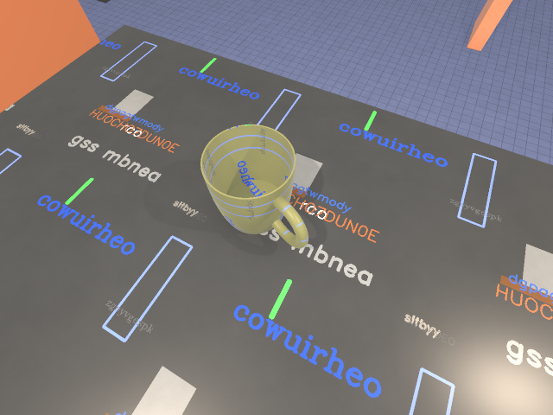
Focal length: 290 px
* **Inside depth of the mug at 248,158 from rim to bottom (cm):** 7.5
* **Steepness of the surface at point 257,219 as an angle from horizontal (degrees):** 86
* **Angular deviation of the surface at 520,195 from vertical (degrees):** 90
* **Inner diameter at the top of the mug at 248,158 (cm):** 7.7
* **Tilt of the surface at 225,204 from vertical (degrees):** 2
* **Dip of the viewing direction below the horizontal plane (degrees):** 60
